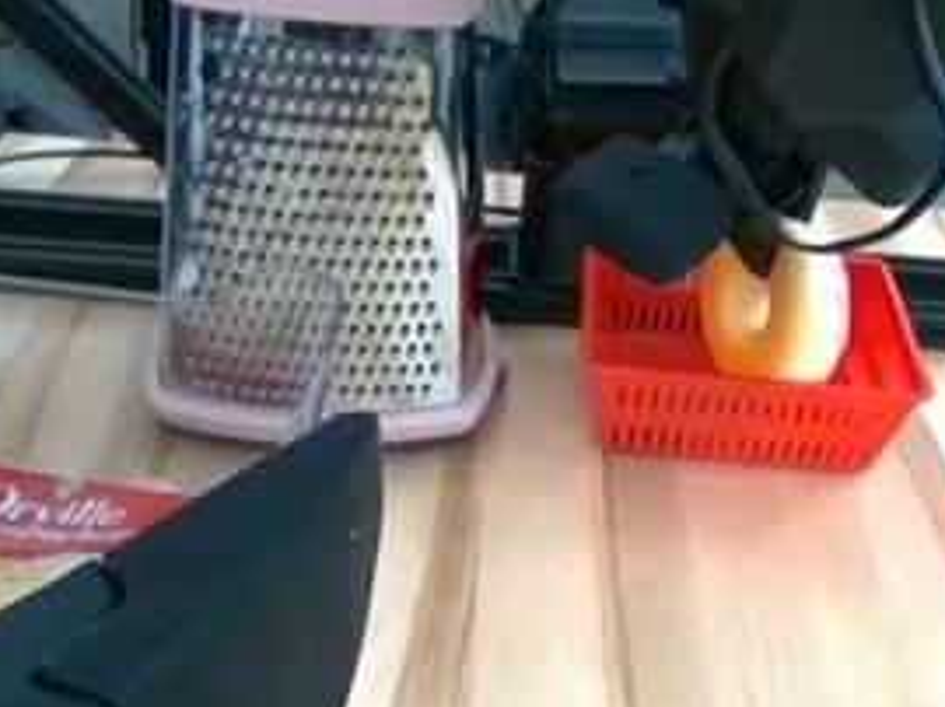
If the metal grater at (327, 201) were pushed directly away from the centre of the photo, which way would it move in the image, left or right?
left
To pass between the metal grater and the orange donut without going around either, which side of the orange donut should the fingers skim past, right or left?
left
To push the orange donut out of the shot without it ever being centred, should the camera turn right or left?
left
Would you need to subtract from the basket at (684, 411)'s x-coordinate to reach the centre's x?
yes
